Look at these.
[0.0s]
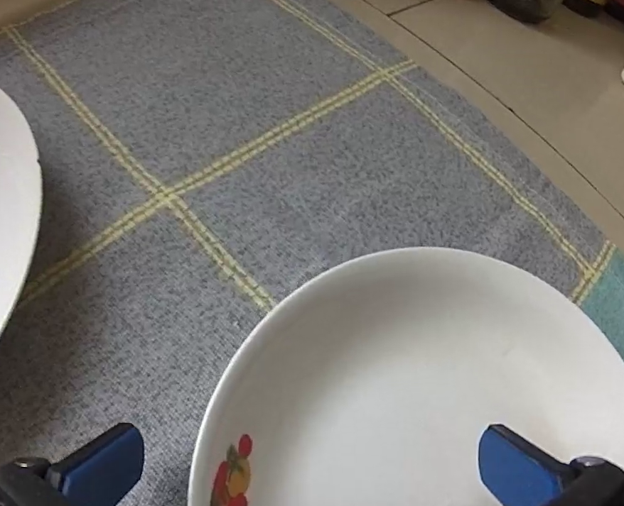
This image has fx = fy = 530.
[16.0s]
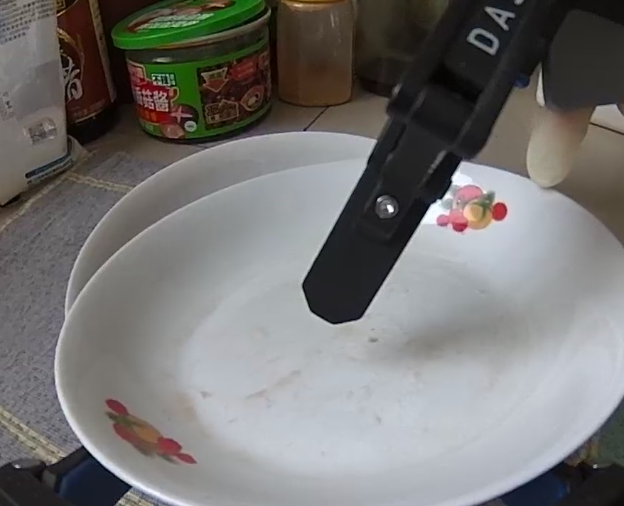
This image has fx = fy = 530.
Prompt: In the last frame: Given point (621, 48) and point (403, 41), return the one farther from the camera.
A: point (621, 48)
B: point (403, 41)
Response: B

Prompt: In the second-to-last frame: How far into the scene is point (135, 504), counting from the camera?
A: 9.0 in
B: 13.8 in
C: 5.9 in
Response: C

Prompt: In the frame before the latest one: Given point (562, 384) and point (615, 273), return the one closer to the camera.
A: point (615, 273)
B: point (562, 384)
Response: B

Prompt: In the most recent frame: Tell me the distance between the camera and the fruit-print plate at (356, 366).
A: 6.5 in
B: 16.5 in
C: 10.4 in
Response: A

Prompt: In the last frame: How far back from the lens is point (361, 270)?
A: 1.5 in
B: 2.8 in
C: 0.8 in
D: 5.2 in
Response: D

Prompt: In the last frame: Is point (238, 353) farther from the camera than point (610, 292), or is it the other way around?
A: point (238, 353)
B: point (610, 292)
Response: A

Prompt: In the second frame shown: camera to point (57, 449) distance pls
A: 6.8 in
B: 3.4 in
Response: A

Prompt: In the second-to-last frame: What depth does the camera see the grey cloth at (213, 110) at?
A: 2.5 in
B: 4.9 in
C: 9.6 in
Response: C

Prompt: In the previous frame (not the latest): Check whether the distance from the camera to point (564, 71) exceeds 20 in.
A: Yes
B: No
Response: B

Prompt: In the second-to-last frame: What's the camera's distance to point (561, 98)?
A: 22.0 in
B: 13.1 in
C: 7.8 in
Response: B

